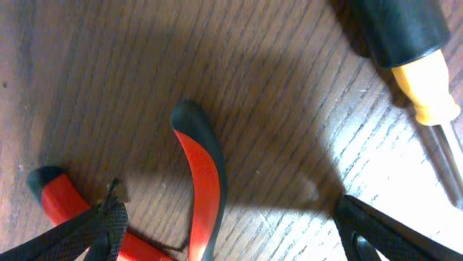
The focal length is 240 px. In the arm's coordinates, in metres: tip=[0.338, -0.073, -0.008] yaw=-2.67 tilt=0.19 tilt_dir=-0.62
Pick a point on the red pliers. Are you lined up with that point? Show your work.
Red pliers: pixel (202, 180)
Going straight down, the gripper lands at: (230, 207)
Error right in the picture ≈ -0.009 m
Error up in the picture ≈ 0.018 m
Picture right, in the arm's axes = (cos(yaw), sin(yaw)) = (cos(-2.67), sin(-2.67)) = (-0.891, -0.454)
Picture up, in the arm's axes = (-sin(yaw), cos(yaw)) = (0.454, -0.891)
Move = error right × picture right + error up × picture up = -0.009 × (-0.891, -0.454) + 0.018 × (0.454, -0.891) = (0.016, -0.012) m
Target = tip + move = (0.338, -0.073) + (0.016, -0.012) = (0.354, -0.085) m
Distance to move = √(0.016² + (-0.012)²) = 0.02000 m
Lined up (within 0.02 m)? 0.02000 ≥ 0.02, so no
